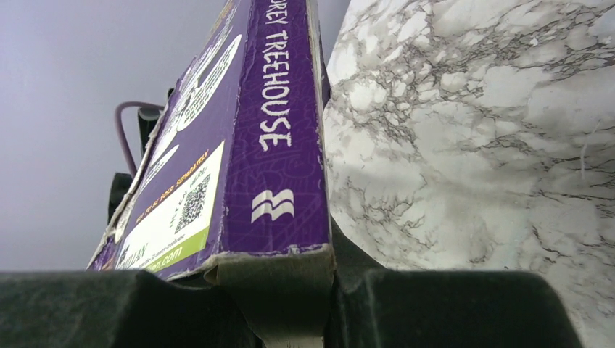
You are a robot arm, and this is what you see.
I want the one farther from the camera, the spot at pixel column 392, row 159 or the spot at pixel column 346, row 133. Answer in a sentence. The more distant is the spot at pixel column 346, row 133.
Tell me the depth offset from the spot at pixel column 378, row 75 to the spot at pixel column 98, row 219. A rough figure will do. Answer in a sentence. My estimate is 5 inches.
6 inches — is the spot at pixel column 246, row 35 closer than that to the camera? Yes
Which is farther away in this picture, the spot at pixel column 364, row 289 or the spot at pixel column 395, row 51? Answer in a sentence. The spot at pixel column 395, row 51 is further.
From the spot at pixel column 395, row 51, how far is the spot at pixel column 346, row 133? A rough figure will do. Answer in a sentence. That's roughly 6 inches.
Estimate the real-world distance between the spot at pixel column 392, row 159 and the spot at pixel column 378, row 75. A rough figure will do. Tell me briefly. Somewhere around 6 inches.
